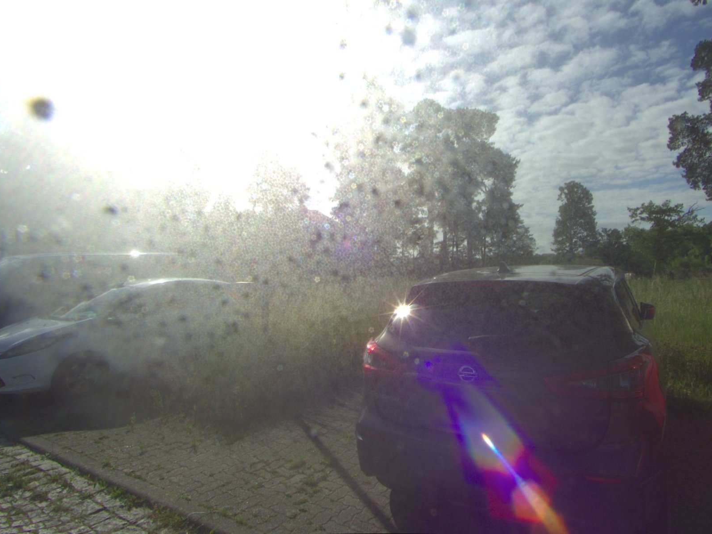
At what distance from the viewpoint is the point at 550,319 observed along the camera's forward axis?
108 inches

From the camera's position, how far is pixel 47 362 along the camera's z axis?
5619 millimetres

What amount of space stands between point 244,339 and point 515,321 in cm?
418

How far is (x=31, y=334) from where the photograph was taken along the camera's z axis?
579cm

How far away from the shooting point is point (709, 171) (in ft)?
119

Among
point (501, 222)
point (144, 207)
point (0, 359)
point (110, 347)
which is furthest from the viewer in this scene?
point (144, 207)

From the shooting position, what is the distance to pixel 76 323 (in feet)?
19.7

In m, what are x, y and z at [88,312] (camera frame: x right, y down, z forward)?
(-3.80, 0.63, 6.45)

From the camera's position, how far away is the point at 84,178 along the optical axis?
28443mm

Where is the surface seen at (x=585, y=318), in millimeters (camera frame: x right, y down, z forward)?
(1226, 261, 2257)

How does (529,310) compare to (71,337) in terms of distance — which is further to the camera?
(71,337)

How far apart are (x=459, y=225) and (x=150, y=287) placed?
56.1 meters

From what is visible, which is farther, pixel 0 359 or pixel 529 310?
pixel 0 359

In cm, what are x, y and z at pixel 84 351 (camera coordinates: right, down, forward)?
(-371, 111, 617)

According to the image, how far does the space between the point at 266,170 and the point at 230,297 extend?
2.63 meters

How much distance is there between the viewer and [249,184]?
69798 mm

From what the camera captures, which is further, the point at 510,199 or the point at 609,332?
the point at 510,199

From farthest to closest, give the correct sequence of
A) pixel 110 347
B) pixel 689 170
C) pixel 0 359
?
pixel 689 170, pixel 110 347, pixel 0 359

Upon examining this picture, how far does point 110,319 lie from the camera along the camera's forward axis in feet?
20.7

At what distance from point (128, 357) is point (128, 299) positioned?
799mm

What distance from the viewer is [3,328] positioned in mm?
6314

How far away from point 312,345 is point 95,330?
9.60 feet

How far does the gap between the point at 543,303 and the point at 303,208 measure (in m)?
64.7
